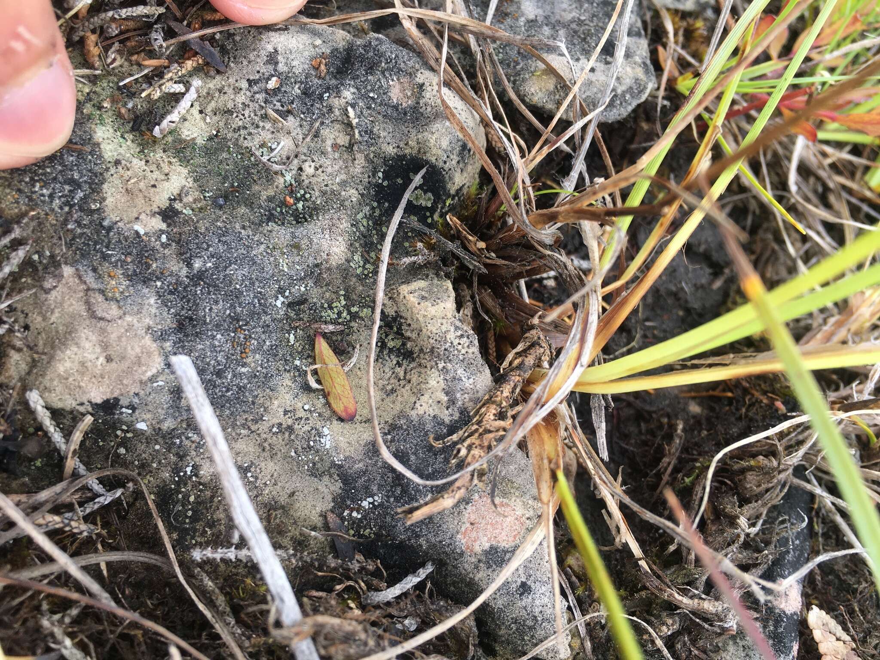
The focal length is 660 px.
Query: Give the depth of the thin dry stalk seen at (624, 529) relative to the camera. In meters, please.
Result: About 0.110m
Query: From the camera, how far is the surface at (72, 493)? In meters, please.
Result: About 0.100m
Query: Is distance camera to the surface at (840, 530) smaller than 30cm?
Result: Yes
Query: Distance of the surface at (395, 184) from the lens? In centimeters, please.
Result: About 11.4cm
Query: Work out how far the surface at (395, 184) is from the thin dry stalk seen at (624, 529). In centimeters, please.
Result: About 7.0cm
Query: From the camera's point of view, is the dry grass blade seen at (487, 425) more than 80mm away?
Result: Yes
